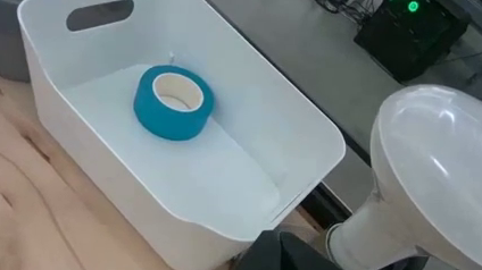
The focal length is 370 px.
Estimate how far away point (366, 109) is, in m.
2.130
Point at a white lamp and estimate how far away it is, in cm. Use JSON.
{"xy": [468, 205], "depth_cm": 12.9}
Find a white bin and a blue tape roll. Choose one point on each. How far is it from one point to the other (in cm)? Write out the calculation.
White bin: pixel (204, 191), depth ≈ 29.2 cm
Blue tape roll: pixel (173, 100), depth ≈ 30.3 cm
Difference across the image ≈ 7.9 cm
Depth difference = 30.3 - 29.2 = 1.1 cm
Total distance = √(difference across the image² + depth difference²) = √(7.9² + 1.1²) = 8.0 cm
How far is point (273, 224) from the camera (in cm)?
21.4
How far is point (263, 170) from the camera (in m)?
0.325
